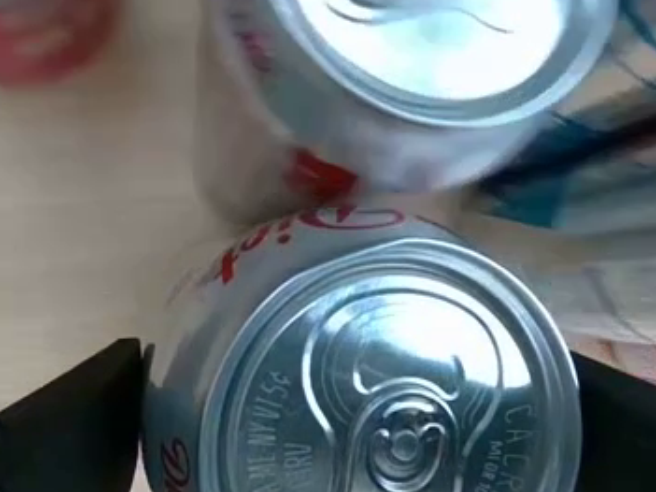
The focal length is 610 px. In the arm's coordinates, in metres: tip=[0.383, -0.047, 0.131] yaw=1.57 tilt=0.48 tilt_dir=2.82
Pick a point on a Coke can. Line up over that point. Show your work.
Coke can: pixel (363, 431)
Spot straight below the gripper: (352, 362)
Gap right in the image ≈ -0.006 m
Gap up in the image ≈ -0.007 m
Image right, in the arm's axes = (cos(yaw), sin(yaw)) = (cos(1.57), sin(1.57)) = (0.001, 1.000)
Image up, in the arm's axes = (-sin(yaw), cos(yaw)) = (-1.000, 0.001)
Move = gap right × image right + gap up × image up = -0.006 × (0.001, 1.000) + (-0.007) × (-1.000, 0.001) = (0.007, -0.006) m
Target = tip + move = (0.383, -0.047) + (0.007, -0.006) = (0.390, -0.053) m
Length of the move = √(0.007² + (-0.006)²) = 0.009 m
Lined up already (within 0.02 m)? 0.009 < 0.02, so yes
